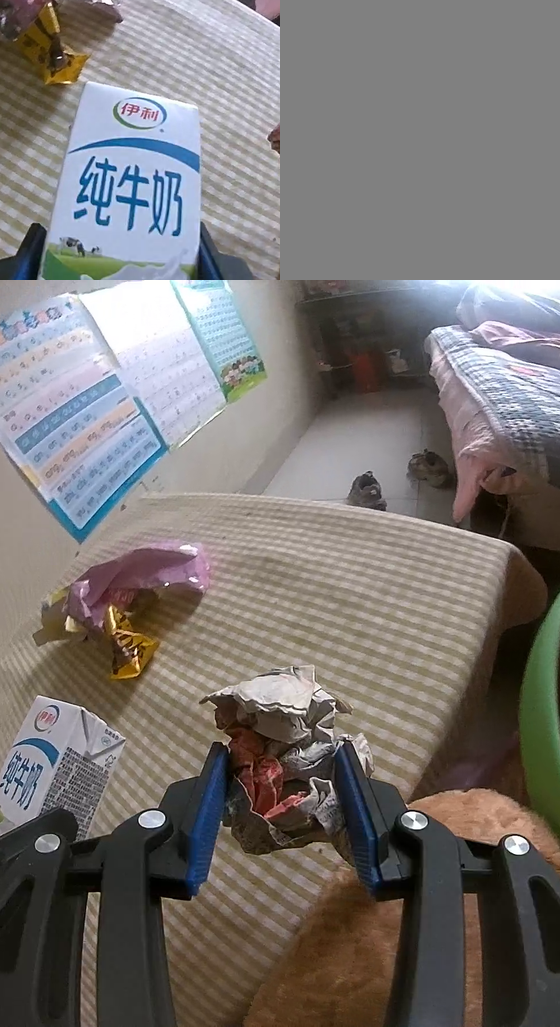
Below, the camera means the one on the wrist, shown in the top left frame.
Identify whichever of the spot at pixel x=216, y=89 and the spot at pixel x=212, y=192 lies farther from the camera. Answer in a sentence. The spot at pixel x=216, y=89, it's more distant.
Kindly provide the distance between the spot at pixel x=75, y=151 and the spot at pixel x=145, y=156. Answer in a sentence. I get 2.5 centimeters.
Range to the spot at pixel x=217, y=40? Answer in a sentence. I'd estimate 30.5 centimeters.
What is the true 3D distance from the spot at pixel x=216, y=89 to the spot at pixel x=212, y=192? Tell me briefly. Around 9.7 centimeters, point to point.
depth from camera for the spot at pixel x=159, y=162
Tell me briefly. Roughly 11.7 centimeters.
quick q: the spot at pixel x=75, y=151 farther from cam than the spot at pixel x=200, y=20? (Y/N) N
